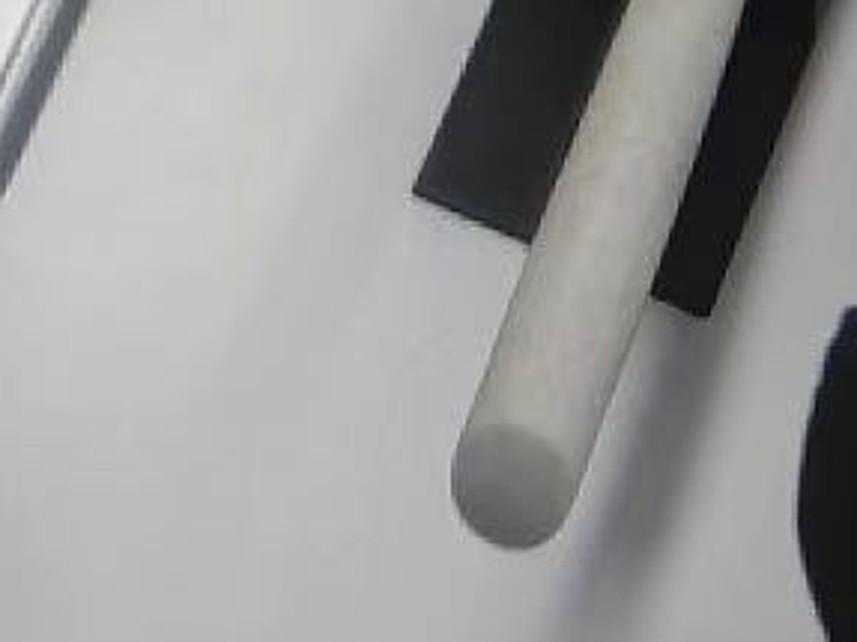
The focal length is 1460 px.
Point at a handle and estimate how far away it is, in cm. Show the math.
Position in the image: (598, 246)
Endpoints: (577, 132), (689, 173)
Span in the image = sqrt((689 - 577)^2 + (173 - 132)^2) = 119 px
Real span: about 1.8 cm
Depth = focal length * real span / span in the image = 1460 * 1.8 / 119 = 22.1 cm
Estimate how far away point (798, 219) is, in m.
0.36
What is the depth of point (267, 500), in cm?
35.6
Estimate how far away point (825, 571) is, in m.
0.11
